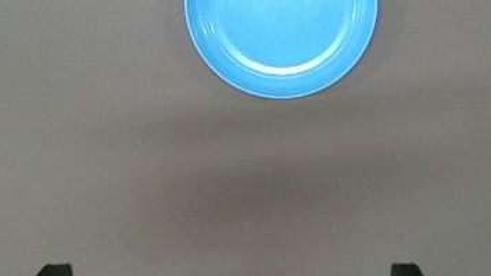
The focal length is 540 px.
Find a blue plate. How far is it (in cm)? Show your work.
Pixel: (280, 0)
Edge pixels: (185, 2), (376, 2)
Size in the image = 376 − 185 = 191 px
Physical size ≈ 19.6 cm
Distance from the camera = focal length × physical size ÷ size in the image = 540 × 19.6 ÷ 191 = 55.4 cm
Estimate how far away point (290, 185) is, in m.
0.608
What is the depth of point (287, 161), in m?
0.603
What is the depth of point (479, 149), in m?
0.596
